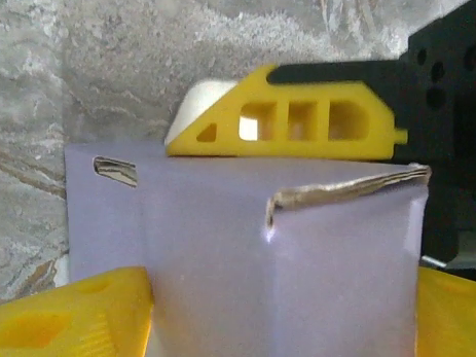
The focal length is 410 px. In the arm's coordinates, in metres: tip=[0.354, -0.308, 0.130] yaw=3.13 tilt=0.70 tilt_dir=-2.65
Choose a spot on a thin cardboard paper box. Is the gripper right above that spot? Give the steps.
Thin cardboard paper box: pixel (284, 283)
Going straight down, the gripper lands at: (272, 291)
Error right in the image: about -0.014 m, ignoring height (the point only appears right of the landing spot because of the viewpoint)
Error up in the image: about 0.016 m
Image right, in the arm's axes = (cos(yaw), sin(yaw)) = (cos(3.13), sin(3.13)) = (-1.000, 0.012)
Image up, in the arm's axes = (-sin(yaw), cos(yaw)) = (-0.012, -1.000)
Move = error right * image right + error up * image up = -0.014 * (-1.000, 0.012) + 0.016 * (-0.012, -1.000) = (0.014, -0.016) m
Target = tip + move = (0.354, -0.308) + (0.014, -0.016) = (0.368, -0.324) m
Length of the move = sqrt(0.014^2 + (-0.016)^2) = 0.021 m
Lined up (within 0.02 m)? 0.021 >= 0.02, so no
